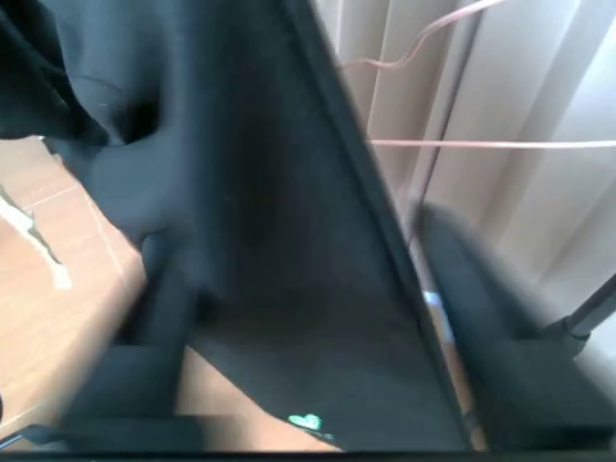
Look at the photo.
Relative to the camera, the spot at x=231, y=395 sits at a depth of 113 cm.
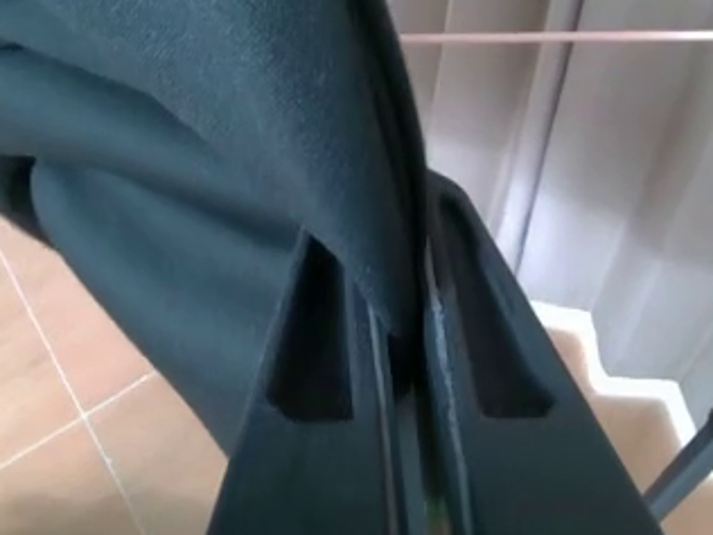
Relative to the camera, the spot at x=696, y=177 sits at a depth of 100 cm.
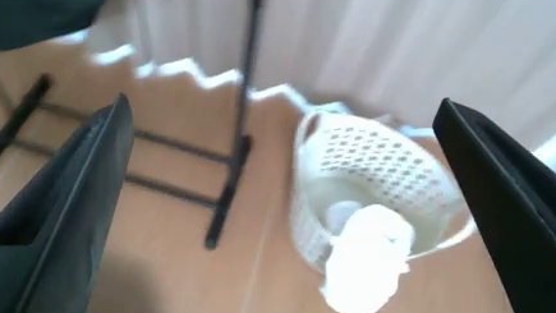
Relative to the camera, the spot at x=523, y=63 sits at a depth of 126 cm.
